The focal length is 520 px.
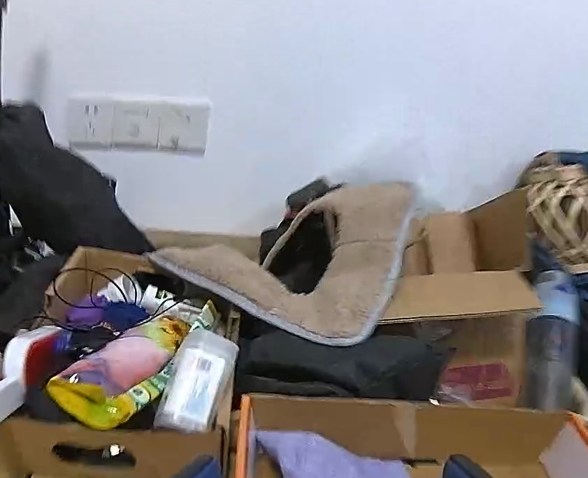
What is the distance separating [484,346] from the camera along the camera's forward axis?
0.60 meters

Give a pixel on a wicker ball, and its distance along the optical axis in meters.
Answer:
(570, 216), 0.800 meters

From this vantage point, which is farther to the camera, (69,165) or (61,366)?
(69,165)

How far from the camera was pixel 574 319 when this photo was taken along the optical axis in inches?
24.03

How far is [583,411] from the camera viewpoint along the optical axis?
1.717 ft

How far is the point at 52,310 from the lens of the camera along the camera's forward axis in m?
0.52

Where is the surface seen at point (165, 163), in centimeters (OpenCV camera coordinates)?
(-22.6, -13.7, 90.0)

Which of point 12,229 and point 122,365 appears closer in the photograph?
point 122,365

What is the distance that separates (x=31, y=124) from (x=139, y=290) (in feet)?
1.00

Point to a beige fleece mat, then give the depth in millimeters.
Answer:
[335,276], 596 millimeters

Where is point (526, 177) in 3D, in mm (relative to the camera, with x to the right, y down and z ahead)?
(412, -124, 871)

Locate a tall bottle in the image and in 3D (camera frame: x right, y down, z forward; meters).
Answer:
(553, 339), at (0.328, 0.118, 0.595)

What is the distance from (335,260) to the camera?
2.034 ft

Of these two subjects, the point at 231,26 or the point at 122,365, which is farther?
the point at 231,26

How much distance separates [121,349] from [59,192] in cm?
32.9

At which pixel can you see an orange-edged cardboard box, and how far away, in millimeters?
(409,422), 432 millimeters

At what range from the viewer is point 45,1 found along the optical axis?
78.3 cm

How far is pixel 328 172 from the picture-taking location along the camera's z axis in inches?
36.14

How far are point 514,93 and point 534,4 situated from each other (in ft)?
0.60

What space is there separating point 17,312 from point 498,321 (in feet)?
1.86

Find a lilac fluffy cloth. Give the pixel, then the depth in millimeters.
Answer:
(347, 475), 370 millimeters

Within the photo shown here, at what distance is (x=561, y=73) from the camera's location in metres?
0.87
